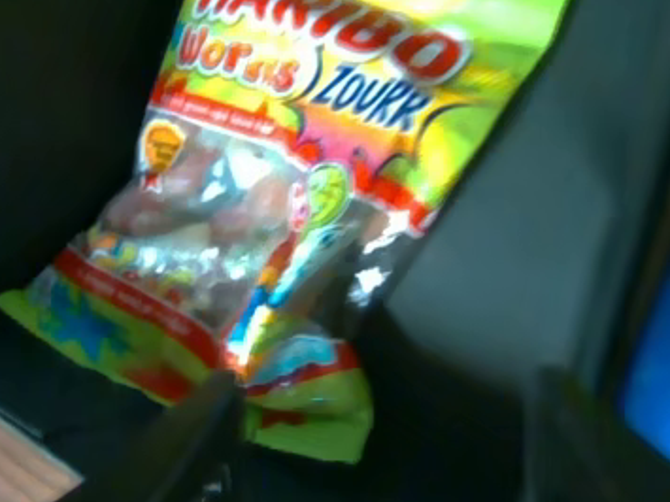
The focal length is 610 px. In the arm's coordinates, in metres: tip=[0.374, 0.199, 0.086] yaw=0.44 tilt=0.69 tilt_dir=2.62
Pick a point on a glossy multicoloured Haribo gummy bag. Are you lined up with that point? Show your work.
Glossy multicoloured Haribo gummy bag: at (365, 33)
Spot straight below the gripper: (518, 344)
Offset right in the picture ≈ -0.042 m
Offset up in the picture ≈ 0.096 m
Picture right, in the arm's axes = (cos(yaw), sin(yaw)) = (cos(0.44), sin(0.44)) = (0.905, 0.426)
Picture up, in the arm's axes = (-sin(yaw), cos(yaw)) = (-0.426, 0.905)
Move = offset right * picture right + offset up * picture up = -0.042 * (0.905, 0.426) + 0.096 * (-0.426, 0.905) = (-0.079, 0.069) m
New position = tip + move = (0.374, 0.199) + (-0.079, 0.069) = (0.295, 0.268) m
Length of the move = sqrt((-0.079)^2 + 0.069^2) = 0.105 m
Lined up (within 0.02 m)? 0.105 >= 0.02, so no
